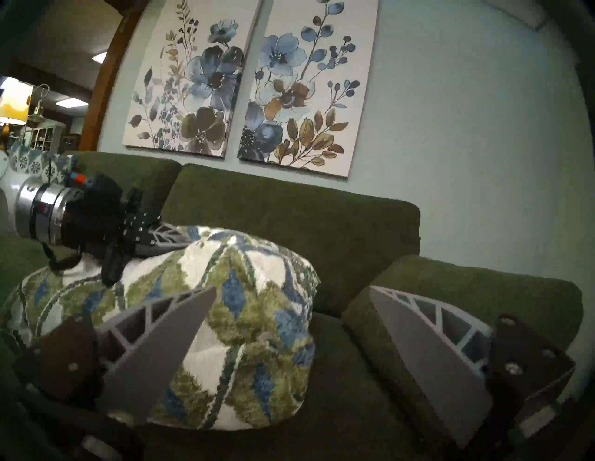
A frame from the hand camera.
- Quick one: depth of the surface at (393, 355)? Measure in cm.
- About 33.4 cm.
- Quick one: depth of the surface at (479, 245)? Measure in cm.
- About 104.2 cm.
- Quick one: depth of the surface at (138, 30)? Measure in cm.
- About 135.7 cm.
